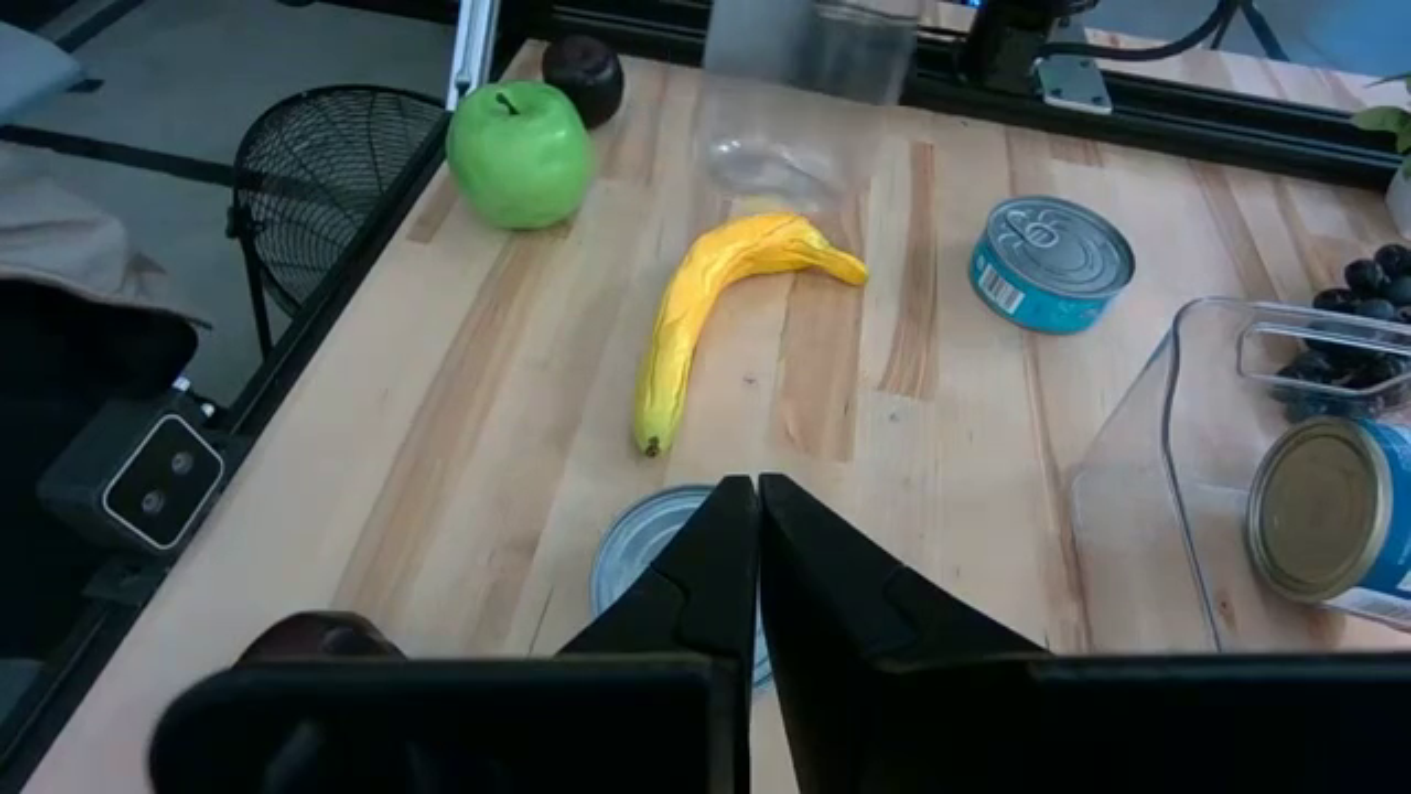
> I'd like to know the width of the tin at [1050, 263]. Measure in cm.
7.7
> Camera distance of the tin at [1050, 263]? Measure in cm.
40.2
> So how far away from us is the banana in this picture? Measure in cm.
39.5
